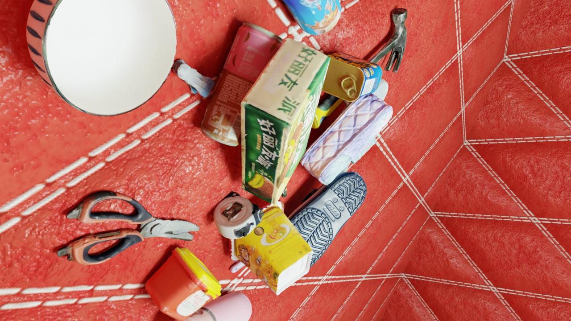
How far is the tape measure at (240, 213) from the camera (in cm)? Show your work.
Edge pixels: (223, 236), (255, 204)
Real size across the view ≈ 7.1 cm
Size in the image = √((255 - 223)² + (236 - 204)²) = 45 px
Focal length ≈ 410 px
Distance = focal length × real size / size in the image = 410 × 7.1 / 45 = 64.7 cm
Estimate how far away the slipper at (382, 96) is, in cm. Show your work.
Edge pixels: (382, 79), (346, 170)
Real size across the view ≈ 21.7 cm
Size in the image = √((382 - 346)² + (170 - 79)²) = 98 px
Distance = focal length × real size / size in the image = 410 × 21.7 / 98 = 90.8 cm
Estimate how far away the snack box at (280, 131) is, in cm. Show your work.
Edge pixels: (297, 41), (255, 194)
Real size across the view ≈ 21.7 cm
Size in the image = √((297 - 255)² + (194 - 41)²) = 159 px
Distance = focal length × real size / size in the image = 410 × 21.7 / 159 = 56.0 cm
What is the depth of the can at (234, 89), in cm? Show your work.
Edge pixels: (263, 28), (215, 140)
Real size across the view ≈ 15.5 cm
Size in the image = √((263 - 215)² + (140 - 28)²) = 122 px
Distance = focal length × real size / size in the image = 410 × 15.5 / 122 = 52.1 cm
